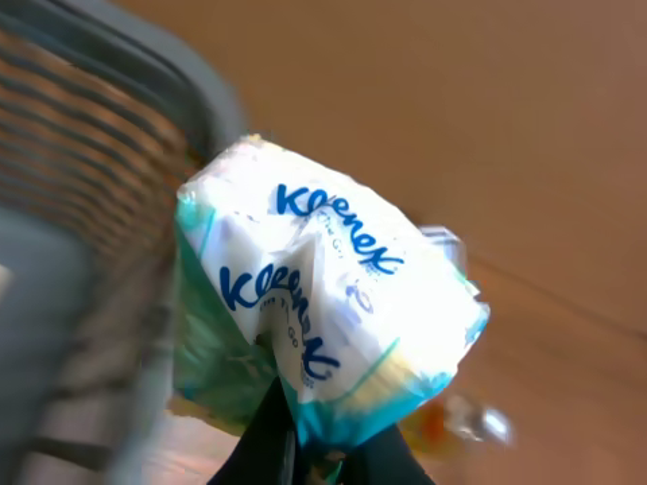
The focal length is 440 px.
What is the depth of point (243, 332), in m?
0.08
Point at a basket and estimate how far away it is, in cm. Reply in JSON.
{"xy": [46, 150], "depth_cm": 31.5}
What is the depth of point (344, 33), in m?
0.44
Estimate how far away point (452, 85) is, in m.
0.47
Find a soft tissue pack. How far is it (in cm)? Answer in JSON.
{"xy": [328, 317], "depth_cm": 6.9}
